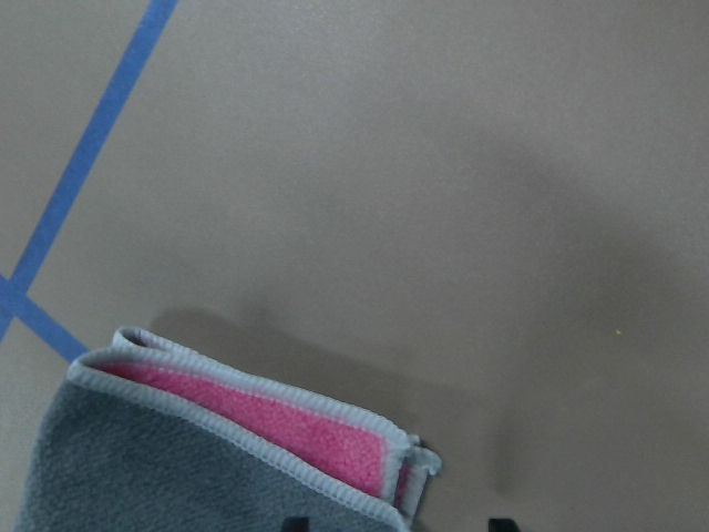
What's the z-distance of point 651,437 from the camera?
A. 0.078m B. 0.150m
B
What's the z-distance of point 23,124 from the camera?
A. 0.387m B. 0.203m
B
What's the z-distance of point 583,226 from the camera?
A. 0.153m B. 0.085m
A
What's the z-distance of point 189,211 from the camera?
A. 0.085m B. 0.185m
B
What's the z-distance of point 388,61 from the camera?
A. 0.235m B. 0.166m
B
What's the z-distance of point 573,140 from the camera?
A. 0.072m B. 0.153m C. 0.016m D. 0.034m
B
